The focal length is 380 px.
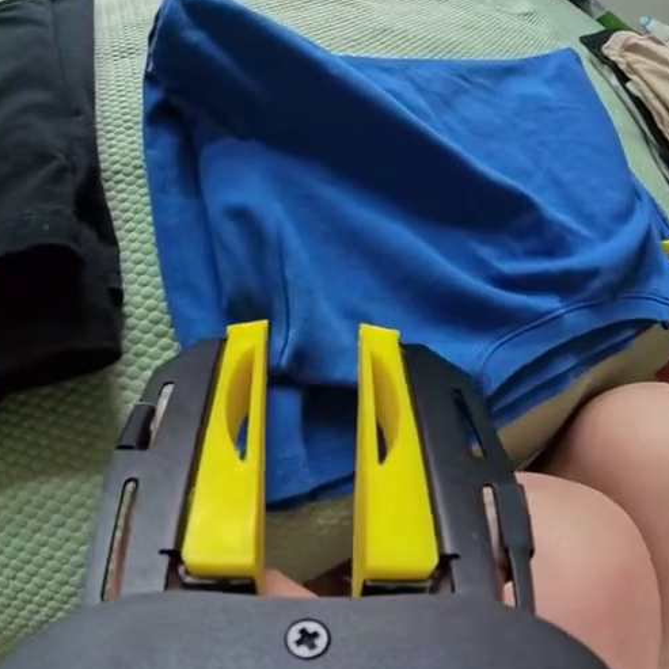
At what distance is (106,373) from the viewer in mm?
192

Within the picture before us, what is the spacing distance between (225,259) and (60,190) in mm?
98

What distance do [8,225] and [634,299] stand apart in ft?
1.466

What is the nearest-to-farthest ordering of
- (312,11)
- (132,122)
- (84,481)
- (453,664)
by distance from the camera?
(453,664)
(84,481)
(132,122)
(312,11)

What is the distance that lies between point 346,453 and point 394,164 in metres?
0.190

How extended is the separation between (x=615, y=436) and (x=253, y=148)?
1.150 feet

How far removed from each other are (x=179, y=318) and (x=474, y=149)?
0.279 metres

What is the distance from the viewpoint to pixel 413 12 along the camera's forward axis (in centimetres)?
42.1

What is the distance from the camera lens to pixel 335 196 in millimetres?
240

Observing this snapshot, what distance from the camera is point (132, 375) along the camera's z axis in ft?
0.646

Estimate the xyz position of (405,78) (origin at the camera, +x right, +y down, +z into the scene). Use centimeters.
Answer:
(7.1, -25.2, 32.4)

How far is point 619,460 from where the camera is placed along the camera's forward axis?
0.240 m

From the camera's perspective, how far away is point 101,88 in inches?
9.68

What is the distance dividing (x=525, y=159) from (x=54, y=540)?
0.461 metres

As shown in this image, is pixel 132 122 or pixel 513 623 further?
pixel 132 122

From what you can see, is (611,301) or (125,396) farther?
(611,301)

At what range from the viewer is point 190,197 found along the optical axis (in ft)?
0.738

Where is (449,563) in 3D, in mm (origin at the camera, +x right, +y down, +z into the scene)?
(22, 43, 63)

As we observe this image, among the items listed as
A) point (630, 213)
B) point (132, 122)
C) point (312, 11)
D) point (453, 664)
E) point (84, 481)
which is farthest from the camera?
point (312, 11)

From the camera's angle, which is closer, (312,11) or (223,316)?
(223,316)

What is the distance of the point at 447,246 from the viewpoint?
25.2 cm

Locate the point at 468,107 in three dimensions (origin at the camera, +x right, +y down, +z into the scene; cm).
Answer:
(13.4, -22.4, 32.8)

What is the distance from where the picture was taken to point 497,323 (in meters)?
0.237
